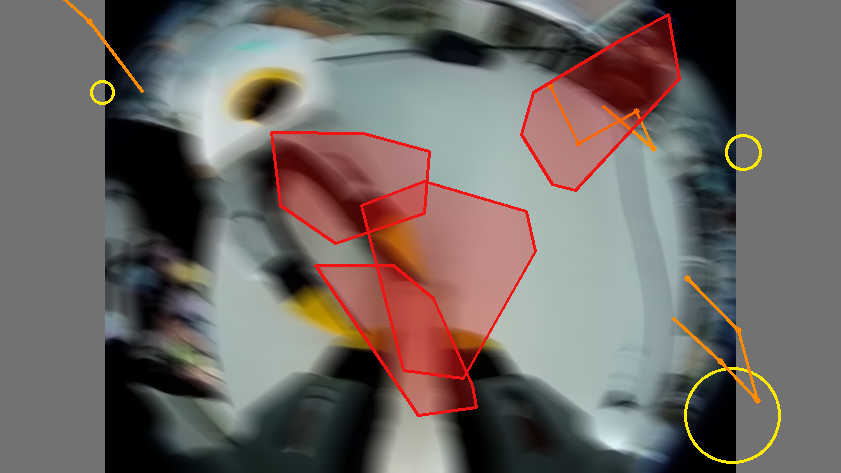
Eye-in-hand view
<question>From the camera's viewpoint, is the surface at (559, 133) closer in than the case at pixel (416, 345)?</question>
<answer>No.</answer>
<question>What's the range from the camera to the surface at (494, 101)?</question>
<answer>Depth: 7.3 inches.</answer>
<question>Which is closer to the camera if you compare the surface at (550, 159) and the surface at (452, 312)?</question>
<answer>the surface at (452, 312)</answer>
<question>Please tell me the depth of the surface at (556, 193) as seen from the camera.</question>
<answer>Depth: 6.7 inches.</answer>
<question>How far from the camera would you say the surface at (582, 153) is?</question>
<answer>7.2 inches from the camera.</answer>
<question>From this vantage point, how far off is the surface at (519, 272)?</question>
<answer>Depth: 6.2 inches.</answer>
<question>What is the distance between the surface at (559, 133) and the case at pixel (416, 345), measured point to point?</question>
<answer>About 10.5 inches, straight-line.</answer>
